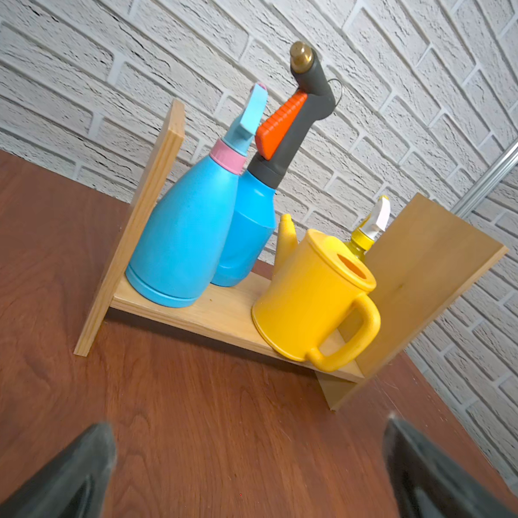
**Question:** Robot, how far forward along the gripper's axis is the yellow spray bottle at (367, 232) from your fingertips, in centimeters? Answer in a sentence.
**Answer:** Along the gripper's pointing direction, the yellow spray bottle at (367, 232) lies ahead of the fingertips by 32.4 cm.

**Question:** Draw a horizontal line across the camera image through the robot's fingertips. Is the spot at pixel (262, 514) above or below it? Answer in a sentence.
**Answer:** The spot at pixel (262, 514) appears below the robot's fingertips in the camera image.

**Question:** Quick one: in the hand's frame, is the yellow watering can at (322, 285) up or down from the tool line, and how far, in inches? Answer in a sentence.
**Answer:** The up/down offset of the yellow watering can at (322, 285) from the tool axis, in the tool frame, is 2.6 in down.

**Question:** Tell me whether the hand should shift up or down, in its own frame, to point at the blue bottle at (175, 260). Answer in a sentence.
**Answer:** To aim directly at the blue bottle at (175, 260), the end effector must shift, in its own frame, down.

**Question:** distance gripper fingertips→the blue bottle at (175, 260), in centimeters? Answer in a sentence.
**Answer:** The blue bottle at (175, 260) is located 19.4 cm from the end effector's fingertips.

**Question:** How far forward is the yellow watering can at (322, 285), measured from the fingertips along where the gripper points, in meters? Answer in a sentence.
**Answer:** To be level with the yellow watering can at (322, 285), the gripper must still advance 0.202 m.

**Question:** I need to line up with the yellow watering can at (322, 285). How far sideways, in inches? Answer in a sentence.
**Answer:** The left/right displacement of the yellow watering can at (322, 285) relative to the tool tip is 3.0 in to the right.

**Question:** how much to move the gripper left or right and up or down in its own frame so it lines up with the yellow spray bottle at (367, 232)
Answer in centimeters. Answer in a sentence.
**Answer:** Aligning the claw with the yellow spray bottle at (367, 232) in the tool frame takes 16.6 cm to the right and 5.7 cm down.

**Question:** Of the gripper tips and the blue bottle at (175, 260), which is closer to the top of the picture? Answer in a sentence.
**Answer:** The blue bottle at (175, 260) is closer to the top edge than the gripper tips.

